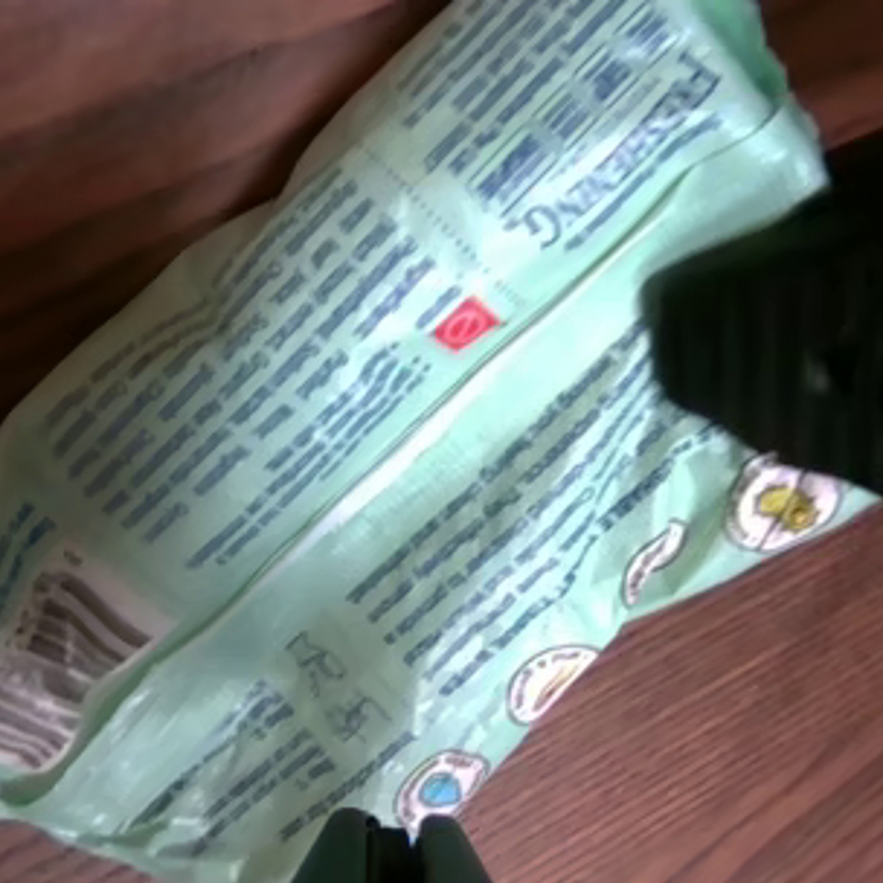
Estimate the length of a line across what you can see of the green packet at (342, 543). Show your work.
Physical span ≈ 11.0 cm
Edge pixels: (38, 824), (803, 120)
Span in the image = √((803 - 38)² + (824 - 120)²) = 1040 px
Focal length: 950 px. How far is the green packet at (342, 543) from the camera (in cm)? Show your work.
Distance = focal length × physical span / span in the image = 950 × 11.0 / 1040 = 10.0 cm
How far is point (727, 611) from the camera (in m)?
0.164
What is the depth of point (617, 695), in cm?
16.2
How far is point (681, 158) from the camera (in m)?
0.084
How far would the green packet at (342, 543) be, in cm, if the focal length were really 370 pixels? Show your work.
Distance = focal length × physical span / span in the image = 370 × 11.0 / 1040 = 3.9 cm
